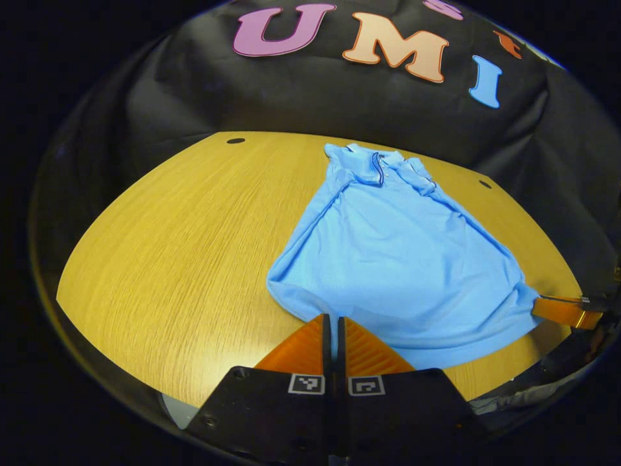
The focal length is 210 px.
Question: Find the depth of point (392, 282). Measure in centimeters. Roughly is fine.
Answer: About 20 centimeters

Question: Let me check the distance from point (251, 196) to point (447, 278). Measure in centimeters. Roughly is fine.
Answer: About 30 centimeters

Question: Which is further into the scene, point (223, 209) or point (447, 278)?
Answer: Point (223, 209)

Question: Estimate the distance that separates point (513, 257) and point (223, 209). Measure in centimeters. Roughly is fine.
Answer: About 47 centimeters

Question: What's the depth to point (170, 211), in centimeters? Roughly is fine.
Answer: About 27 centimeters

